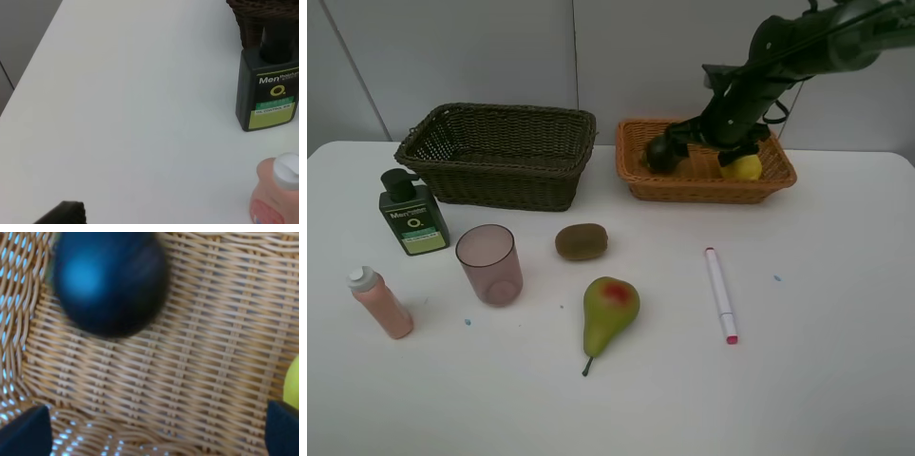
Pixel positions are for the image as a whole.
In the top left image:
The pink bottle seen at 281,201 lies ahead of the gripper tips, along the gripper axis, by 21 centimeters.
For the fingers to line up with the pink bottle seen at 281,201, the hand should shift 7 centimeters to the right.
